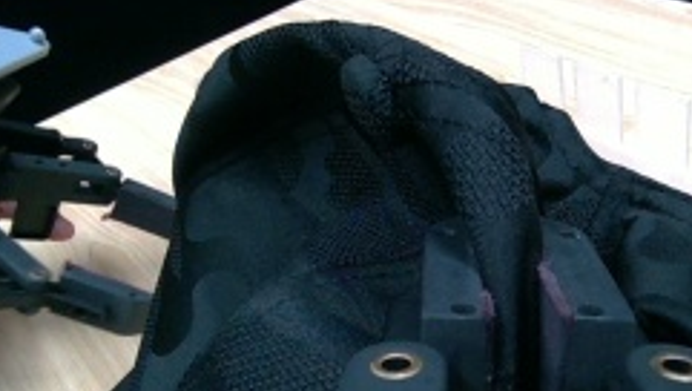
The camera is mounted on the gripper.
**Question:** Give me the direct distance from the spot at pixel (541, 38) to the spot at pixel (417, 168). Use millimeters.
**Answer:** 422 mm.

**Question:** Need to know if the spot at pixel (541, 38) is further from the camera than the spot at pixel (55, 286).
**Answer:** Yes.

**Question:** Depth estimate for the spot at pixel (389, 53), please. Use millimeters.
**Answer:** 117 mm.

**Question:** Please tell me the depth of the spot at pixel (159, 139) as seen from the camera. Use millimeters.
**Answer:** 500 mm.

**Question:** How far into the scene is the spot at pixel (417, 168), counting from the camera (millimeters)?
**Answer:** 114 mm.

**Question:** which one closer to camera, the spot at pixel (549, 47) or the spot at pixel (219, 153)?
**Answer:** The spot at pixel (219, 153).

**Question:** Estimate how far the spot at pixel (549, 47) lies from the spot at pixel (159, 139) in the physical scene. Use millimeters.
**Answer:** 305 mm.

